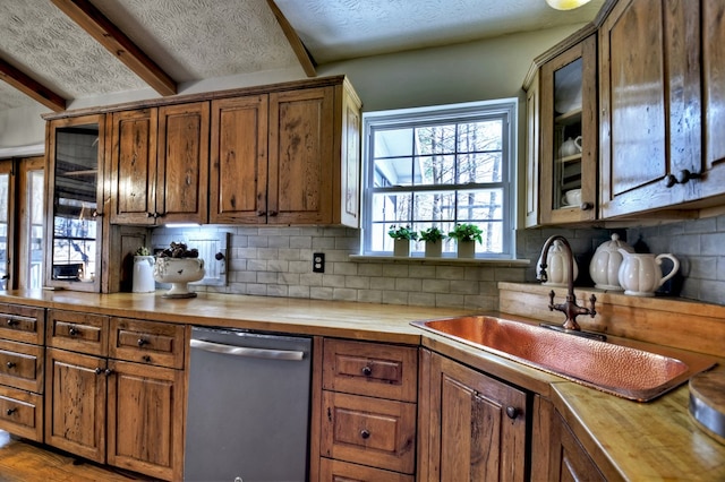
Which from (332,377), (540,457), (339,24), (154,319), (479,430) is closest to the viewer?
(540,457)

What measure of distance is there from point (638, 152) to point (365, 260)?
4.74 feet

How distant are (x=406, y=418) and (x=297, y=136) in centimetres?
156

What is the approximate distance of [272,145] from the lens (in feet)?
6.39

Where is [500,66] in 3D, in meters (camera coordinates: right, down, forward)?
(0.82, -1.04, 1.94)

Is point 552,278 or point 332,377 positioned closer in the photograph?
point 332,377

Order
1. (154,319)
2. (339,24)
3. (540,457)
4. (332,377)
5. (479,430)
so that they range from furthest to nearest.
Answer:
1. (339,24)
2. (154,319)
3. (332,377)
4. (479,430)
5. (540,457)

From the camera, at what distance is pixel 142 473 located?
1665 mm

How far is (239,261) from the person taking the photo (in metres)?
2.40

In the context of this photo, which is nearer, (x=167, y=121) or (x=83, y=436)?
(x=83, y=436)

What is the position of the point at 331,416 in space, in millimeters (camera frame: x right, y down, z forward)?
(-131, 740, 1366)

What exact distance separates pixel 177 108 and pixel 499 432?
247 cm

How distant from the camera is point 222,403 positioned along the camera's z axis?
58.7 inches

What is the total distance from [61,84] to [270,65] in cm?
188

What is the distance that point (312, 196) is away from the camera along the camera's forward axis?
1.89 meters

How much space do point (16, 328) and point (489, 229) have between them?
2.95 meters

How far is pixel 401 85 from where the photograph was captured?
2.11 metres

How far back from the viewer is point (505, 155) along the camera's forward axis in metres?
2.03

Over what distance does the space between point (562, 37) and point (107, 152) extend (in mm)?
3016

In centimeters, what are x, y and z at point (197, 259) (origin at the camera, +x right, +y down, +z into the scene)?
(-112, 13, 221)

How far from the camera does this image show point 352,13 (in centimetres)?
186

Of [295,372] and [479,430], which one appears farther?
[295,372]

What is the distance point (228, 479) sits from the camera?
147cm
